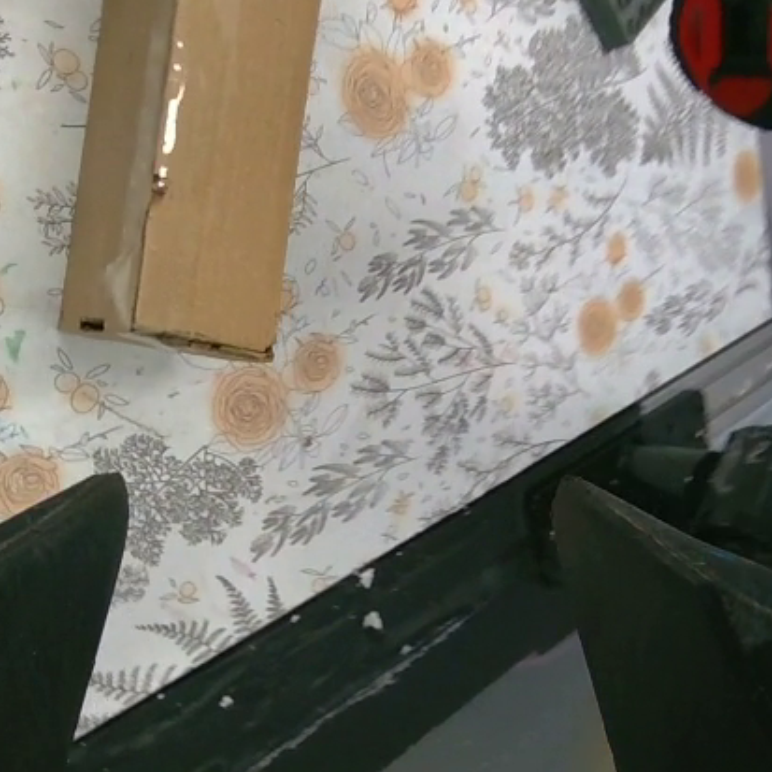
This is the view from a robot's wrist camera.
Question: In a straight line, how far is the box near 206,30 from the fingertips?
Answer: ~160 millimeters

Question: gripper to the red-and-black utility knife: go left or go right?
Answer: Right

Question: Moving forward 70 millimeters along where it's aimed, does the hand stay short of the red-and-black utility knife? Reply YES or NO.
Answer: YES

